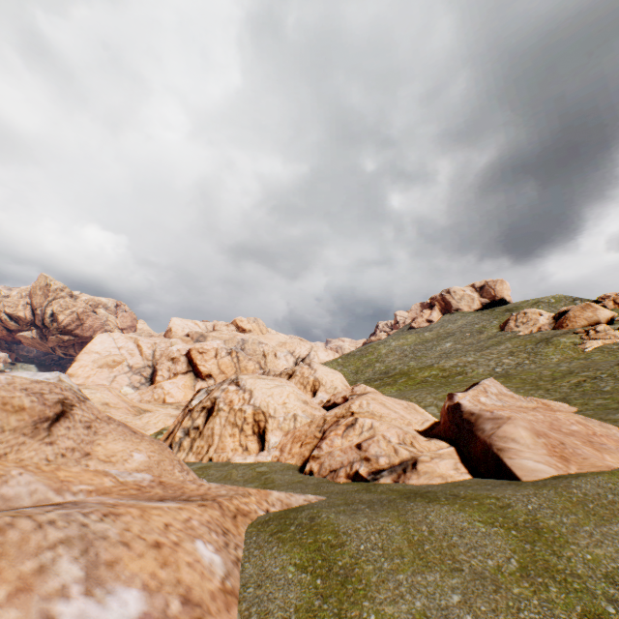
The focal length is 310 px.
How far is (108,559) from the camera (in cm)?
346

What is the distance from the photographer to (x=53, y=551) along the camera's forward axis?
324 centimetres

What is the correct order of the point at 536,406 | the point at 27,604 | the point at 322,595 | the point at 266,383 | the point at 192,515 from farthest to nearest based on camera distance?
the point at 266,383
the point at 536,406
the point at 192,515
the point at 322,595
the point at 27,604

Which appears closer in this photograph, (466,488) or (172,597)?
(172,597)

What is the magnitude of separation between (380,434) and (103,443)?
33.7 feet

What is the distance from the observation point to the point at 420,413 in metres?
22.4

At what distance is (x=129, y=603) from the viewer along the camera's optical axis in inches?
123

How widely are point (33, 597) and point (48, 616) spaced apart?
0.24 metres

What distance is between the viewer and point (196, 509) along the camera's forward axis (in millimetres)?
5574

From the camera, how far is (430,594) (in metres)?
3.74

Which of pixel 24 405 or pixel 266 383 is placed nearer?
pixel 24 405

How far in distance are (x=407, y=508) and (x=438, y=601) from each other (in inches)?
91.6

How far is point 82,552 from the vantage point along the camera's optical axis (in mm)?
3387

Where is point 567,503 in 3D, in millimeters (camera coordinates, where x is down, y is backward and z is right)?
(3368, -5375, 4476)

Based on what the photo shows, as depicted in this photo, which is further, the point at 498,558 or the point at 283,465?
the point at 283,465

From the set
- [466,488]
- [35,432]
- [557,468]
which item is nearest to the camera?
[466,488]

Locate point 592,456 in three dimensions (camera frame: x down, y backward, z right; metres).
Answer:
(4.01, -8.41, 7.69)

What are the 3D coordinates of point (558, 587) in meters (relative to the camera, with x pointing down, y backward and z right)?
(3.32, -3.69, 2.97)

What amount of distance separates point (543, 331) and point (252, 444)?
70.8 meters

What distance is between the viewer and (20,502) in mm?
4641

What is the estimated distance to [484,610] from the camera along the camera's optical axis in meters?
3.47

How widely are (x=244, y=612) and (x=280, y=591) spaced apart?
0.49m

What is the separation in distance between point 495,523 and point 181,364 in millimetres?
76873
